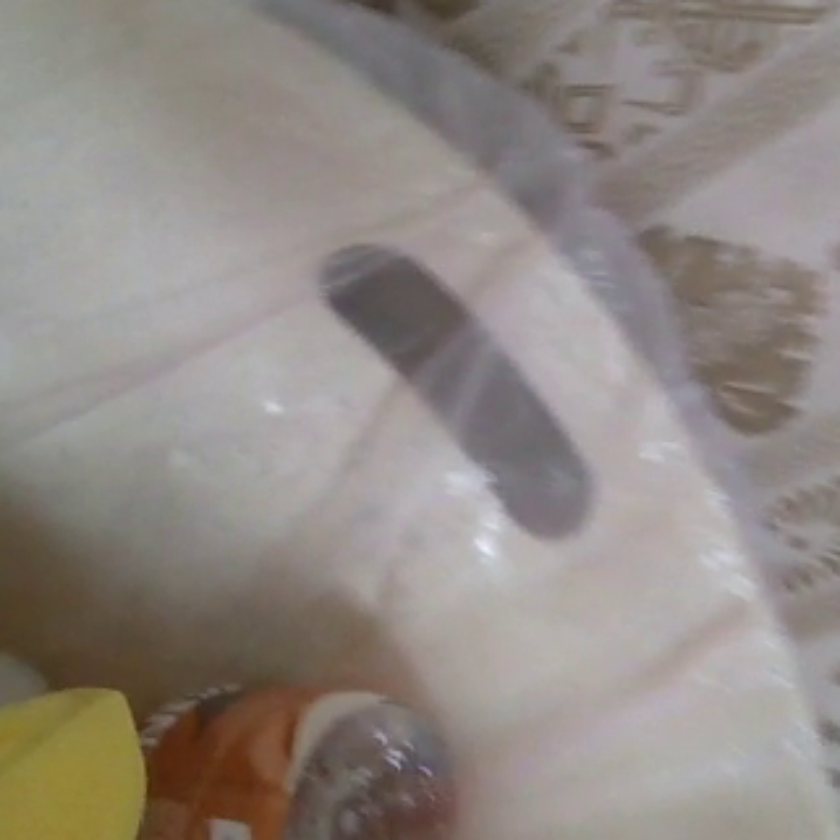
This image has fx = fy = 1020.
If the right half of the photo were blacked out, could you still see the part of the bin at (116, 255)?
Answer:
Yes.
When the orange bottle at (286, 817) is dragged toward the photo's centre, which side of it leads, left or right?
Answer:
Right.
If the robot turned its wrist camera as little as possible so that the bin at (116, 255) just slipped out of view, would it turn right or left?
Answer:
Right.
